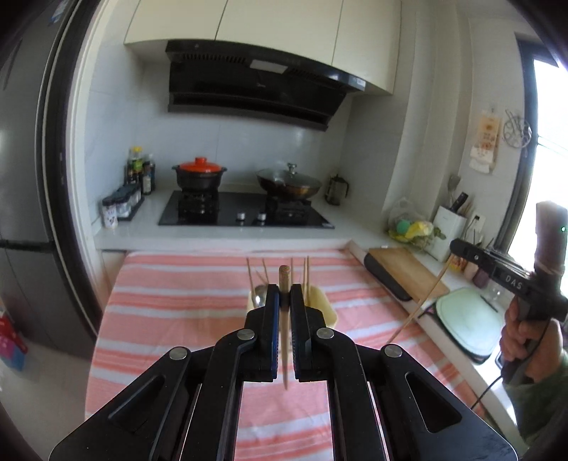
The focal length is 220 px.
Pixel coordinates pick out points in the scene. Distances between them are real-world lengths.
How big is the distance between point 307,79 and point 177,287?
103.9cm

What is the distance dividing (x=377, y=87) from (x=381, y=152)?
1.151 feet

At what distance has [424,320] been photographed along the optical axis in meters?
0.527

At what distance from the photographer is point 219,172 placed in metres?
0.888

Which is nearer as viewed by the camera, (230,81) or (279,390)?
(279,390)

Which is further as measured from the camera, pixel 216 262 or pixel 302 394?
pixel 216 262

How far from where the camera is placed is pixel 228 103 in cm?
93.6

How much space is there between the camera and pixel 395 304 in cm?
64.4

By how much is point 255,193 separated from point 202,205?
406 millimetres

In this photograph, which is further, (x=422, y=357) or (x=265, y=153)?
(x=265, y=153)

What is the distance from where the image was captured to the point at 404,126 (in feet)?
2.752

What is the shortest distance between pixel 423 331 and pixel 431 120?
101.1 cm

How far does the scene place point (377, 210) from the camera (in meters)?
1.058

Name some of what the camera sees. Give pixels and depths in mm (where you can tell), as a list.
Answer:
- wooden chopstick [285, 340]
- cream utensil holder [324, 308]
- lidded wok [289, 181]: 950 mm
- metal spoon [258, 295]: 430 mm
- red-lidded pot [199, 174]: 827 mm

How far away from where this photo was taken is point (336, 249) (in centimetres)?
91.4

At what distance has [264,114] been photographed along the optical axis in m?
1.017

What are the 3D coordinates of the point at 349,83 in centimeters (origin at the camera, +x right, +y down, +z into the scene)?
(31.0, -69.3, 79.6)

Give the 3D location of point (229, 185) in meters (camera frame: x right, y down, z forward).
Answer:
(-0.307, -0.286, 1.231)
